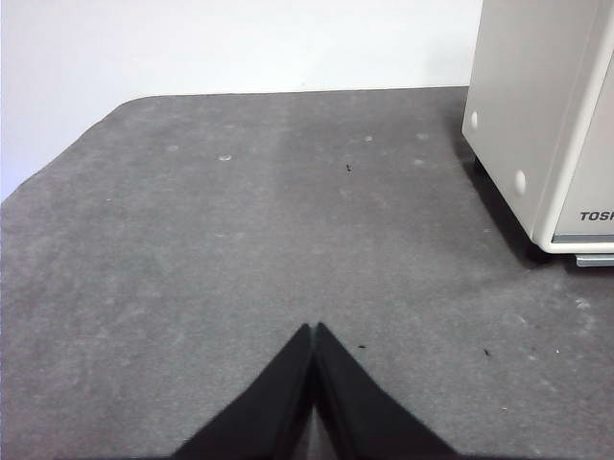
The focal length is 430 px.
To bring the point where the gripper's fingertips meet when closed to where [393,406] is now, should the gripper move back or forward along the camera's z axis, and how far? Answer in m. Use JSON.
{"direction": "back", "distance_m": 0.048}

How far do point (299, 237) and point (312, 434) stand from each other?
176 mm

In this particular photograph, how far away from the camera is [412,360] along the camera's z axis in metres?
0.26

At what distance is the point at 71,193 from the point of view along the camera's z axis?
0.45 m

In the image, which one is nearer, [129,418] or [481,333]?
[129,418]

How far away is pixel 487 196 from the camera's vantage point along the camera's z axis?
412mm

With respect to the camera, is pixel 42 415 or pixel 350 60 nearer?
pixel 42 415

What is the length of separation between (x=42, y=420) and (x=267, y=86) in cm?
57.8

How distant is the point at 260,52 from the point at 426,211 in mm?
420

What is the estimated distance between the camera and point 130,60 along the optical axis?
67.8 centimetres

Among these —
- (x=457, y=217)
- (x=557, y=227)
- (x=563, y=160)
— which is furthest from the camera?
(x=457, y=217)

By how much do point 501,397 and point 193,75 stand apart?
63.6 centimetres

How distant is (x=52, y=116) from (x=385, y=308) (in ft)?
2.26

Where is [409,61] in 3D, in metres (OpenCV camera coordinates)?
(0.147, -0.263, 0.680)

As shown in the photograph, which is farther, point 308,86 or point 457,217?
point 308,86

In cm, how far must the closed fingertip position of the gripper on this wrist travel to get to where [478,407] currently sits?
15.2

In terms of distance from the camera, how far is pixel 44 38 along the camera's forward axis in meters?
0.66

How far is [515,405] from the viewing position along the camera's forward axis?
0.759 feet

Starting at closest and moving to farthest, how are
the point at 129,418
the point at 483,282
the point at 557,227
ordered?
the point at 129,418
the point at 557,227
the point at 483,282

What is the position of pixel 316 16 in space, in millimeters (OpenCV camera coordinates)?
(2, -315, 644)

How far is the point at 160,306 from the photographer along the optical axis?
0.30 metres

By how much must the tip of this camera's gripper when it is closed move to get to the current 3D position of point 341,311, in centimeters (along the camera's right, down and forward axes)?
(1.7, 2.5, 17.0)

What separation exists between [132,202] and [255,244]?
15.1 cm

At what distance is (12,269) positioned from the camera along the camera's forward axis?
1.138ft

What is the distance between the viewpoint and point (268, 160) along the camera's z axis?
1.641 feet

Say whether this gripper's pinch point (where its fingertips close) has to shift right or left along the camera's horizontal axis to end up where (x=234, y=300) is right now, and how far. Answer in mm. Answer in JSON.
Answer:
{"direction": "left", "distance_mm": 57}

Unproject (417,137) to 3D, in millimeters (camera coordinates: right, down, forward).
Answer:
(127, -115, 536)
